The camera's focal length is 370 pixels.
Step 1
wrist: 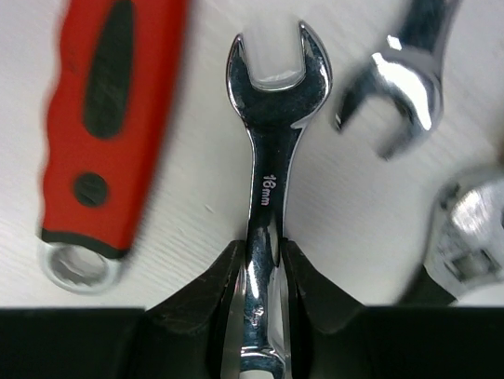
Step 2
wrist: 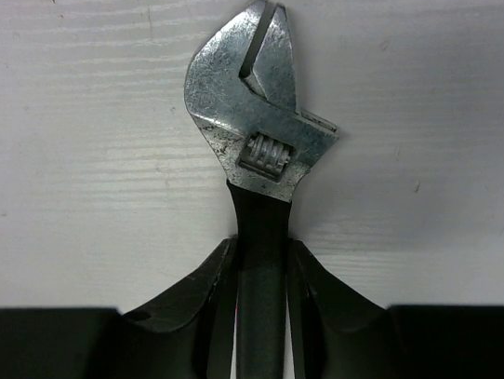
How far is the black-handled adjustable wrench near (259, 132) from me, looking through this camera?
Somewhere near 11.6 centimetres.
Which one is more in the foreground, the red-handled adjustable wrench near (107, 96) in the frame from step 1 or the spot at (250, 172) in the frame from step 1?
The red-handled adjustable wrench near (107, 96) in the frame from step 1, it seems.
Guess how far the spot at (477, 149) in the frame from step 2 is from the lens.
It's about 11.8 centimetres away.
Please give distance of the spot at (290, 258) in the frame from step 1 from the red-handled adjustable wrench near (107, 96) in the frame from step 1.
Around 7.3 centimetres, point to point.
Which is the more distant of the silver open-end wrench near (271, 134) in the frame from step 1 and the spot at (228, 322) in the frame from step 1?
The silver open-end wrench near (271, 134) in the frame from step 1, I'd say.
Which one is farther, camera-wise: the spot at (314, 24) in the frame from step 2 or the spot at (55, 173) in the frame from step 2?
Probably the spot at (55, 173) in the frame from step 2.
